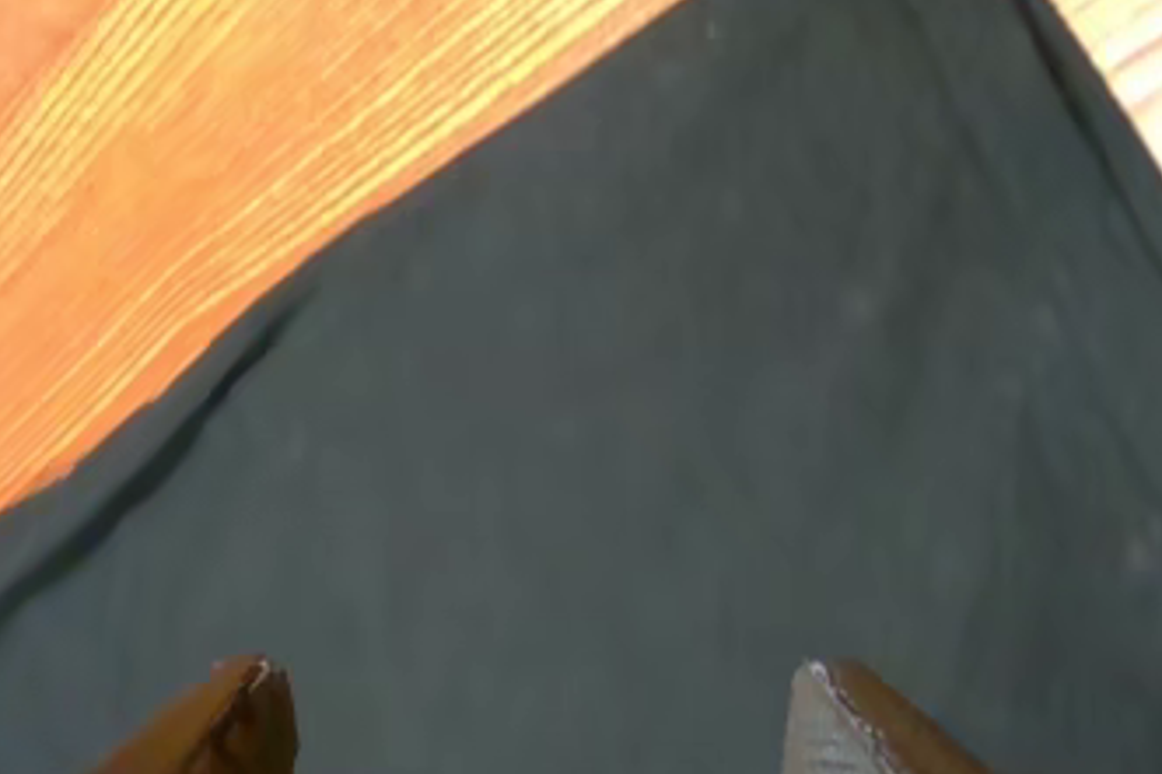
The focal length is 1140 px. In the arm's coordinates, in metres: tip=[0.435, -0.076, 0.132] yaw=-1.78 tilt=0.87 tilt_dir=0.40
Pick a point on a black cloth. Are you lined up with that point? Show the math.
Black cloth: pixel (775, 379)
Going straight down, the gripper lands at: (967, 651)
Offset right in the picture ≈ -0.035 m
Offset up in the picture ≈ 0.054 m
Picture right, in the arm's axes = (cos(yaw), sin(yaw)) = (cos(-1.78), sin(-1.78)) = (-0.208, -0.978)
Picture up, in the arm's axes = (-sin(yaw), cos(yaw)) = (0.978, -0.208)
Move = offset right × picture right + offset up × picture up = -0.035 × (-0.208, -0.978) + 0.054 × (0.978, -0.208) = (0.060, 0.023) m
New position = tip + move = (0.435, -0.076) + (0.060, 0.023) = (0.495, -0.053) m
Length of the move = √(0.060² + 0.023²) = 0.064 m
Lined up (within 0.02 m)? 0.064 ≥ 0.02, so no
